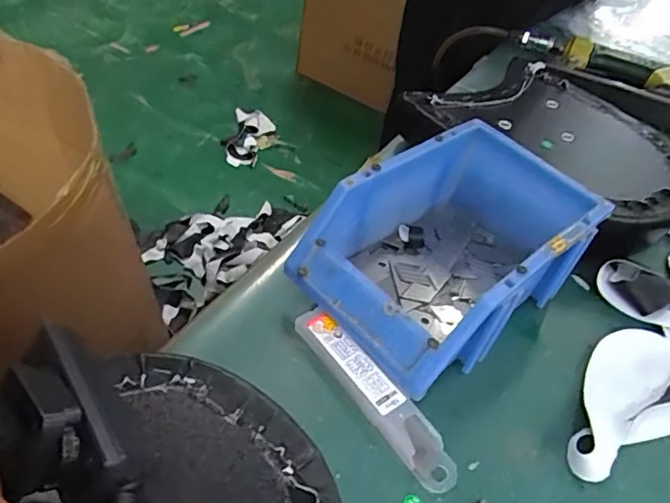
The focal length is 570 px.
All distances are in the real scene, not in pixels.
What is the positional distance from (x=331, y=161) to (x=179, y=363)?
4.613 ft

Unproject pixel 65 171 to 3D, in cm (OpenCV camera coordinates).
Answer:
(-48.3, -14.2, 102.3)

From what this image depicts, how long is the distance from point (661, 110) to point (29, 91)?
991 millimetres

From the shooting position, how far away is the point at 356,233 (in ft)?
1.31

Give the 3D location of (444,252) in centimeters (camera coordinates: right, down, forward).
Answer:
(8.2, 0.1, 42.9)

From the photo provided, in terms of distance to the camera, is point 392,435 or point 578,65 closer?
point 392,435

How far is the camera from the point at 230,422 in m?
0.26

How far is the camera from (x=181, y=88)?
178.3cm

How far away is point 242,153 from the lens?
162.7 cm

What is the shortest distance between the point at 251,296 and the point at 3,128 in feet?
3.05

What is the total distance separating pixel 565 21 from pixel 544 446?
612mm

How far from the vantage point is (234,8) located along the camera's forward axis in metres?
2.29

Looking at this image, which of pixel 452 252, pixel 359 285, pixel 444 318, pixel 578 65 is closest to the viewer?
pixel 359 285

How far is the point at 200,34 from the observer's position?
2148 mm

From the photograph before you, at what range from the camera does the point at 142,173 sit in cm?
154.9

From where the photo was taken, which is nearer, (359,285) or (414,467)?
(414,467)

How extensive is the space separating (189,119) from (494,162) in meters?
1.42

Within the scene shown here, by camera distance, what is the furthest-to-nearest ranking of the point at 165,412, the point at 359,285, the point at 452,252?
the point at 452,252 → the point at 359,285 → the point at 165,412

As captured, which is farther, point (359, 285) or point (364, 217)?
point (364, 217)

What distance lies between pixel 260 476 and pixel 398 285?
181 millimetres

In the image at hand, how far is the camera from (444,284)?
0.40 m

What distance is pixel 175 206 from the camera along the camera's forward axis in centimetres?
149.1

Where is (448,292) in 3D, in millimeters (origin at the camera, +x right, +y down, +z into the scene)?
(78, 29, 395)
